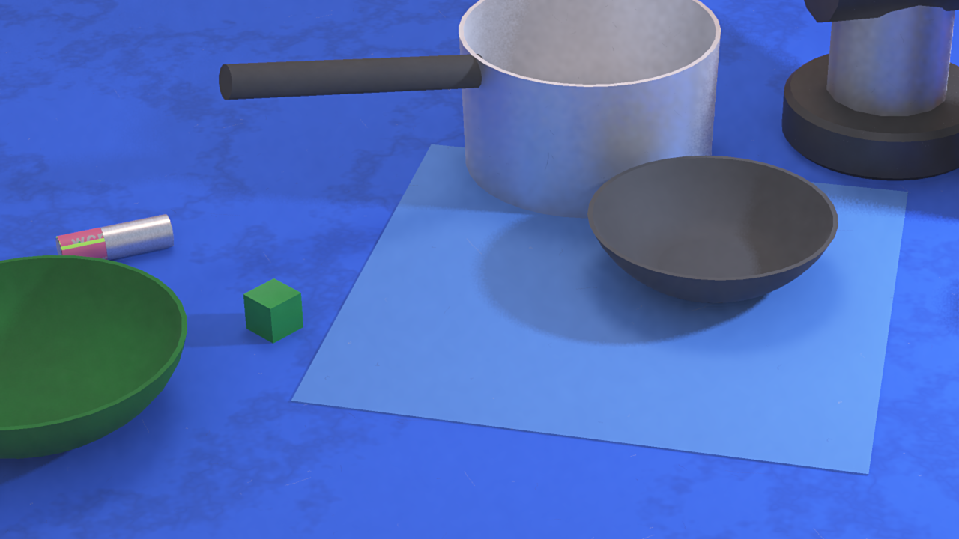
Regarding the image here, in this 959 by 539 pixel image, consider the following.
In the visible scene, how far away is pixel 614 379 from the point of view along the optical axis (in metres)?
1.209

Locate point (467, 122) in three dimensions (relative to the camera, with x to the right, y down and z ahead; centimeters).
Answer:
(-0.8, -9.6, 139.6)

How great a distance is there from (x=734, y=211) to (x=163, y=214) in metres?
0.359

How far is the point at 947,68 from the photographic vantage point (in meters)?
1.409

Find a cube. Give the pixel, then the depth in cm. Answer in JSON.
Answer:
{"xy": [273, 311], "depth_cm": 123.8}

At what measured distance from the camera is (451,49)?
5.197ft

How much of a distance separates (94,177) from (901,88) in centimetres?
53.7

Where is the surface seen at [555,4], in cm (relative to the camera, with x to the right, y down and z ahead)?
(5.2, -18.2, 146.2)

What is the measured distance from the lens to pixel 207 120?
4.892 feet

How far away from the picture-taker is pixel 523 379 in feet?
3.969

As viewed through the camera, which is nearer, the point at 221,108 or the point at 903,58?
the point at 903,58

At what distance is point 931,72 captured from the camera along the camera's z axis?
1.395 m

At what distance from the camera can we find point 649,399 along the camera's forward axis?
119.1 cm

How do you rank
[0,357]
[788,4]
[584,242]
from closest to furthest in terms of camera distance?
[0,357] < [584,242] < [788,4]

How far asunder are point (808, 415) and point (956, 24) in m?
0.537

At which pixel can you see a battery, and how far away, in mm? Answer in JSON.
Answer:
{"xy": [119, 239], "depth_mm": 1321}

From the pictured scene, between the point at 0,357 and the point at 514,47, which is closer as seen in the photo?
the point at 0,357

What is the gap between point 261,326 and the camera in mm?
1249

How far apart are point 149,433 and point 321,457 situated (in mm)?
99
